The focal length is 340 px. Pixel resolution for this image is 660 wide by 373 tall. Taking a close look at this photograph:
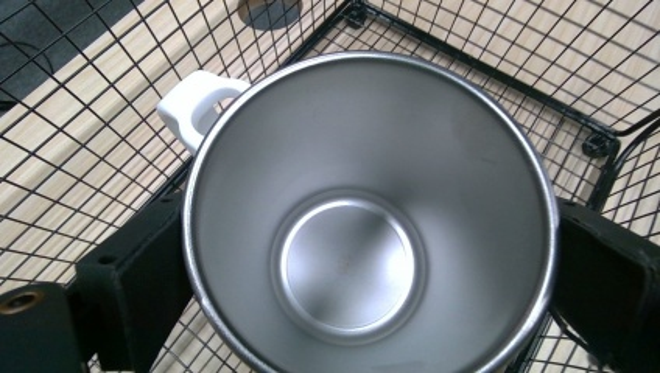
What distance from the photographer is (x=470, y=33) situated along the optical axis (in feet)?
0.792

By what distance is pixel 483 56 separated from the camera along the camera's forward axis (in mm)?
235

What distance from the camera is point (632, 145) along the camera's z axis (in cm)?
19.8

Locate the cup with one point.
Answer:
(366, 226)

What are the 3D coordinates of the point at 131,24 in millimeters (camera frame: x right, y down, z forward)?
(-148, -122, 250)

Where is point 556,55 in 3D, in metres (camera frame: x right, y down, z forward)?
(0.159, -0.092, 0.235)

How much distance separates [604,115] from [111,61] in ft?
1.116

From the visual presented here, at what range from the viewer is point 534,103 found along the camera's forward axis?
22.3cm

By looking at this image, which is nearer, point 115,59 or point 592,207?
point 592,207

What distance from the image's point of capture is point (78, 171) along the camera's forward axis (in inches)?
8.27

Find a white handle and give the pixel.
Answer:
(193, 109)

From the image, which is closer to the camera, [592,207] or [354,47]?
[592,207]

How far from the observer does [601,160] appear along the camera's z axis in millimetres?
206

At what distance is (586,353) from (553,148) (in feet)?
0.383

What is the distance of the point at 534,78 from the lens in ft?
0.743

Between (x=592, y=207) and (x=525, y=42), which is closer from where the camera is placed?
(x=592, y=207)

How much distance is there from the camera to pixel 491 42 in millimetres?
240

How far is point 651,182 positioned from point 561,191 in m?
0.057

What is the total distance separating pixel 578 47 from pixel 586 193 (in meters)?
0.114
